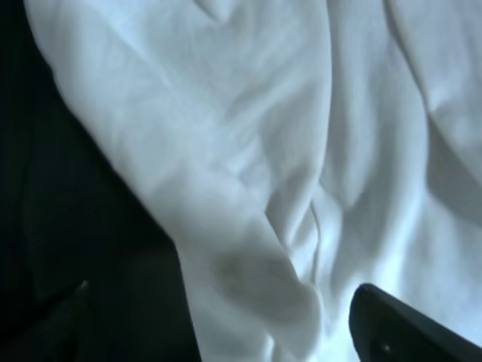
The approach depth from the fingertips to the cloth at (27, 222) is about 0.044 m.
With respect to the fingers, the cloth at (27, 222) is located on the left.
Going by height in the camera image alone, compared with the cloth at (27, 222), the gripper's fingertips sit lower.
